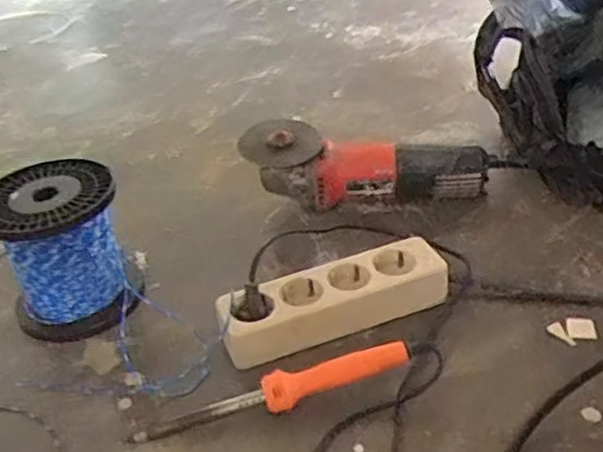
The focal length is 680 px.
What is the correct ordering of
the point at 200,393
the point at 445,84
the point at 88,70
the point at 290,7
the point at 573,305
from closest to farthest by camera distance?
the point at 200,393 → the point at 573,305 → the point at 445,84 → the point at 88,70 → the point at 290,7

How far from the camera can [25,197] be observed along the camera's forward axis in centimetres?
60.8

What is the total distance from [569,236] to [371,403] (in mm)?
301

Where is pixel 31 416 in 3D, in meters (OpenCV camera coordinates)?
(-0.219, 0.155, 0.550)

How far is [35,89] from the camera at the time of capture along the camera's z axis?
1162mm

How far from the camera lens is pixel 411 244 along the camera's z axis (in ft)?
2.07

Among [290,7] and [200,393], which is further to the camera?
[290,7]

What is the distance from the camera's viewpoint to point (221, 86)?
108.0 cm

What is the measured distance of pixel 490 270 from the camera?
2.117 feet

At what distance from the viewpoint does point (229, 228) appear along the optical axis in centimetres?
76.1

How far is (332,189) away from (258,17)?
79.9 centimetres

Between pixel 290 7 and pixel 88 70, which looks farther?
pixel 290 7

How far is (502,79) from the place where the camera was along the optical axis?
31.92 inches

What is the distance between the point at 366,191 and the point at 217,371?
274mm

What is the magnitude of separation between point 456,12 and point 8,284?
1.00 meters

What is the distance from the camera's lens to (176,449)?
507 millimetres

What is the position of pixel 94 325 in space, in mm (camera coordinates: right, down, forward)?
(-192, 92, 628)

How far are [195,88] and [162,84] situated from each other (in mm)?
99

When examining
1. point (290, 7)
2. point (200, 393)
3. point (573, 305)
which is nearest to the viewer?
point (200, 393)

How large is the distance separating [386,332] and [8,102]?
33.18 inches

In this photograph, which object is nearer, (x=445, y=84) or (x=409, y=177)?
(x=409, y=177)

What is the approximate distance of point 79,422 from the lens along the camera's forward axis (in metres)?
0.54

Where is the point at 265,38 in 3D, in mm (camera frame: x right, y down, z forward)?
(-68, -353, 1289)
